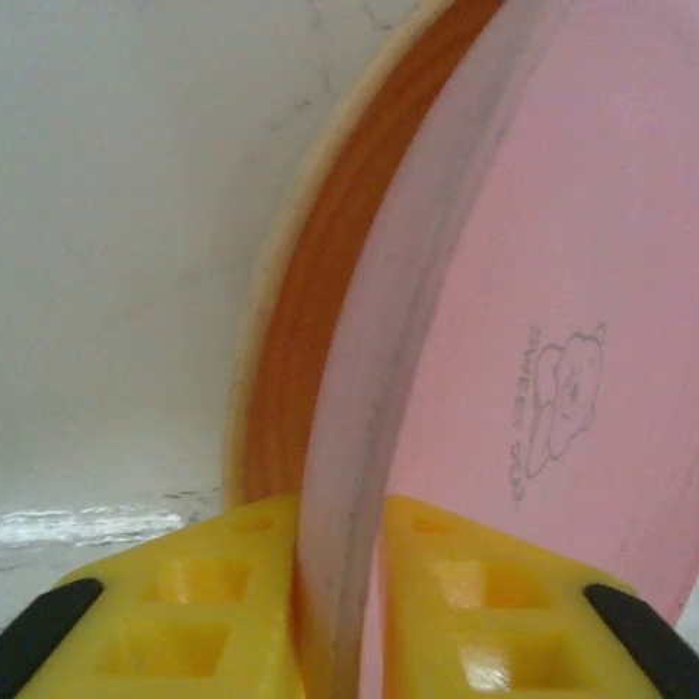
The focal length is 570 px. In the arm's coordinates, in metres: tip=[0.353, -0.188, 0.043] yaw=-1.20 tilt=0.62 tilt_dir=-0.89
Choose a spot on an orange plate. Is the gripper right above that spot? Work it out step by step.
Orange plate: pixel (313, 291)
Where the gripper would land: (266, 451)
Error right in the picture ≈ 0.012 m
Error up in the picture ≈ 0.032 m
Picture right, in the arm's axes = (cos(yaw), sin(yaw)) = (cos(-1.20), sin(-1.20)) = (0.362, -0.932)
Picture up, in the arm's axes = (-sin(yaw), cos(yaw)) = (0.932, 0.362)
Move = error right × picture right + error up × picture up = 0.012 × (0.362, -0.932) + 0.032 × (0.932, 0.362) = (0.034, 0.000) m
Target = tip + move = (0.353, -0.188) + (0.034, 0.000) = (0.387, -0.188) m
Distance to move = √(0.034² + 0.000²) = 0.034 m
Lined up (within 0.02 m)? 0.034 ≥ 0.02, so no
